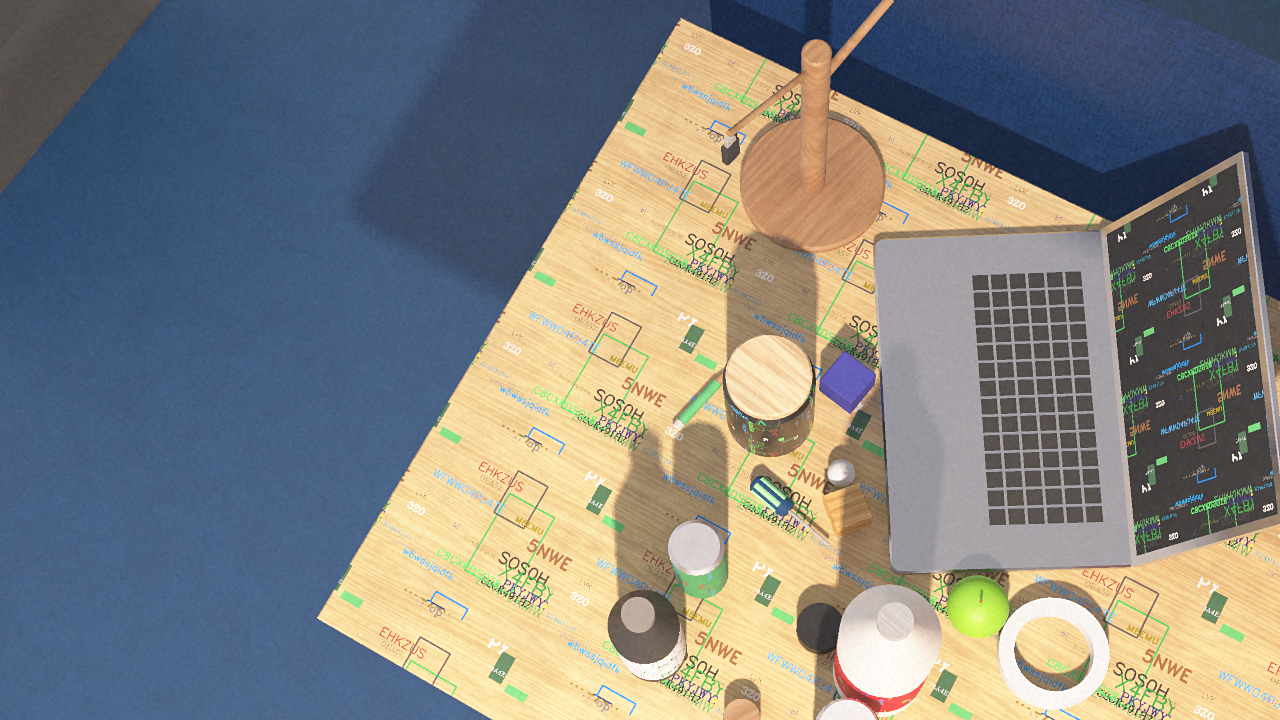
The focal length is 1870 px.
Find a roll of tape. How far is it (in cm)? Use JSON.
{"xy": [1079, 622], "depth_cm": 180.6}
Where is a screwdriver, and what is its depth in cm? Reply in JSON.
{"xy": [777, 501], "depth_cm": 186.6}
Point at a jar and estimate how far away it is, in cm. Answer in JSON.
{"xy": [769, 395], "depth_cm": 176.6}
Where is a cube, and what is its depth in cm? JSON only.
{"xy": [847, 382], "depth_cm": 187.7}
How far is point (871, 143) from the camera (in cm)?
198.3
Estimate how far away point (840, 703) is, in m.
1.68
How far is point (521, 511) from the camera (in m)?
1.91
